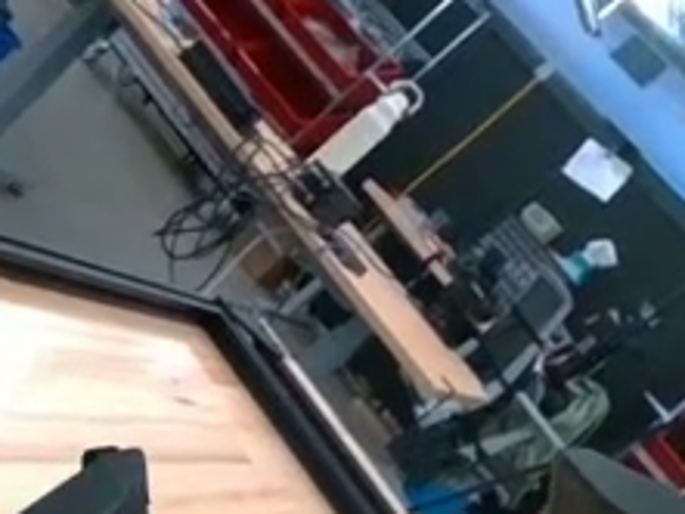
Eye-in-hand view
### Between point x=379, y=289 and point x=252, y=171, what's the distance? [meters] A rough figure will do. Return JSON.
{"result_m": 0.4}

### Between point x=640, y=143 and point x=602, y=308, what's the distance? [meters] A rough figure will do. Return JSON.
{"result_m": 0.8}

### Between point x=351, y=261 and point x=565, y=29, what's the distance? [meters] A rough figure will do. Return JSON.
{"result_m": 3.0}

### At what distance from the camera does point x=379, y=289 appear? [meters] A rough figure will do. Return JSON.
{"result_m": 2.4}

